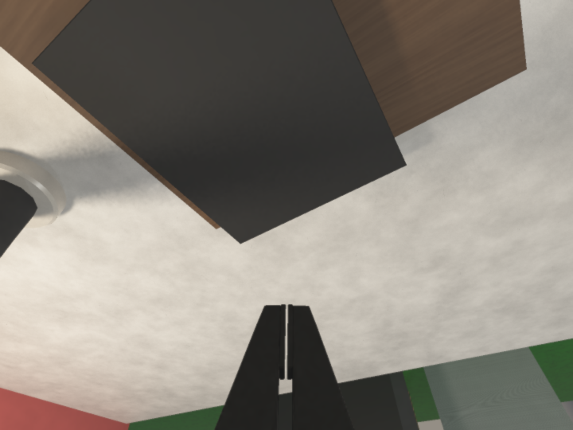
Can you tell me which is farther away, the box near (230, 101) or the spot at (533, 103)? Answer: the spot at (533, 103)
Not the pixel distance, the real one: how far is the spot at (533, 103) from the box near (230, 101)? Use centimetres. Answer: 26.7 centimetres
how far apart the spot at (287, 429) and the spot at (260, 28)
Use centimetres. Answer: 175.2 centimetres
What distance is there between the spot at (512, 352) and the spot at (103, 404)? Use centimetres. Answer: 237.0 centimetres
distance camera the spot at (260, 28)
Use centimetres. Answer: 20.3 centimetres
